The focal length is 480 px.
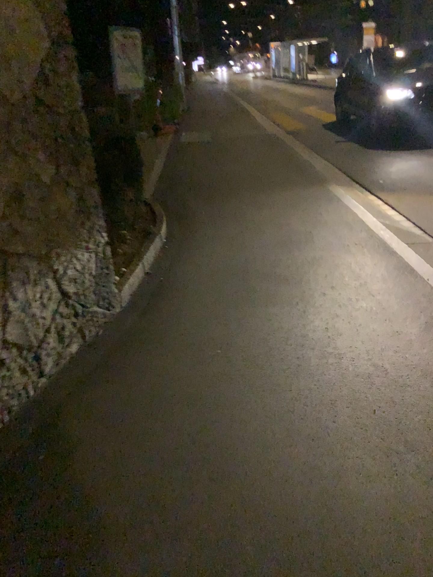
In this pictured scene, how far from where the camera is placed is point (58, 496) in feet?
5.76

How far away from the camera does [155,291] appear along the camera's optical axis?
339cm

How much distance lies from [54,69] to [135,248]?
1844mm

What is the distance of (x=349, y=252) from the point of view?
13.0 ft

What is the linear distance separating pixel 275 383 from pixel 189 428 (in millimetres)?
509

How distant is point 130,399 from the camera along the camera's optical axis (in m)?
2.27

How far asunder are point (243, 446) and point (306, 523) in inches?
16.5

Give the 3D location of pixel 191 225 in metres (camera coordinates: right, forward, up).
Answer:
(-0.24, 4.78, 0.57)

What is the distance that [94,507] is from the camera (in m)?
1.71

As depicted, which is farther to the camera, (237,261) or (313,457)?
(237,261)

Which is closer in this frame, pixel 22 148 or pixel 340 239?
pixel 22 148

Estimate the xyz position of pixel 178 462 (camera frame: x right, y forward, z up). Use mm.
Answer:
(-146, 1880, -704)

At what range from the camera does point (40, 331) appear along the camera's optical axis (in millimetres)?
2367

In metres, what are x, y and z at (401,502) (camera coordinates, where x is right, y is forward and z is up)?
(0.65, 1.67, -0.77)

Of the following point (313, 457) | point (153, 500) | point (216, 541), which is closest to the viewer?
point (216, 541)

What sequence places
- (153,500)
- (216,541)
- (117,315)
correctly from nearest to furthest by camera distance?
(216,541)
(153,500)
(117,315)

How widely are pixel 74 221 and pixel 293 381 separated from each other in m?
1.43

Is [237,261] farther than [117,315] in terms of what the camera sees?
Yes

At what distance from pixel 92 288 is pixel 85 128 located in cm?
91

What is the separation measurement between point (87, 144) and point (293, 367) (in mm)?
1698

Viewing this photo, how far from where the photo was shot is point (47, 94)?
91.2 inches

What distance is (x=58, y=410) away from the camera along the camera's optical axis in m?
2.21

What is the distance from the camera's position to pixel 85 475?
1.84m
